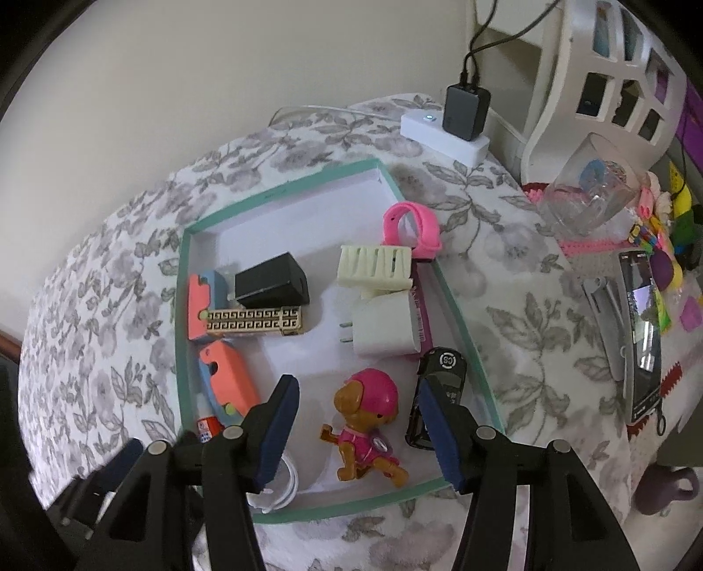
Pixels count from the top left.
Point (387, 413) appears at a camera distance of 6.3 in.
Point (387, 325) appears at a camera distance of 7.0 in.
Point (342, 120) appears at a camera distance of 13.5 in.
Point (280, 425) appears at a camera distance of 3.4 in.
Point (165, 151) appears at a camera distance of 13.7 in.
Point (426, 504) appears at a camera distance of 6.2 in.
